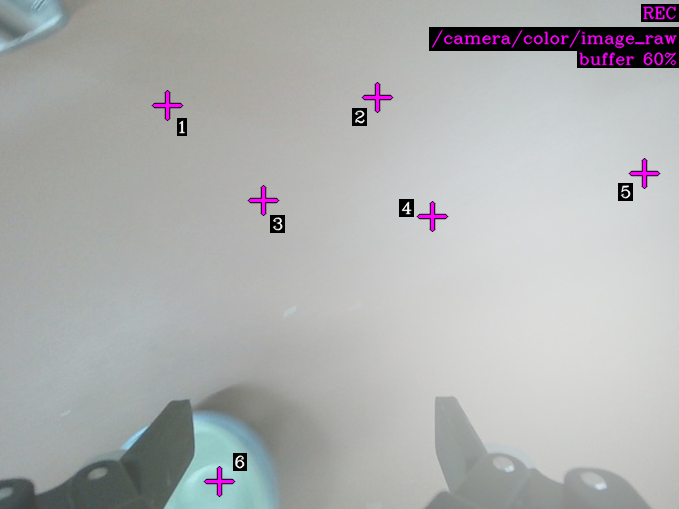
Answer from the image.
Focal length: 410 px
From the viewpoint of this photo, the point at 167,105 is 36.7 centimetres away.
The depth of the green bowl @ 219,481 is 32.8 centimetres.
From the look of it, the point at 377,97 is 34.9 centimetres from the camera.
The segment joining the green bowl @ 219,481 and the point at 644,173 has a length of 42.6 centimetres.
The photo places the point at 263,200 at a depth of 35.8 centimetres.
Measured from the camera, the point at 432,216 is 34.4 centimetres away.
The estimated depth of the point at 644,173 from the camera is 33.1 centimetres.
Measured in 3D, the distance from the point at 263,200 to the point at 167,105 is 12.5 centimetres.
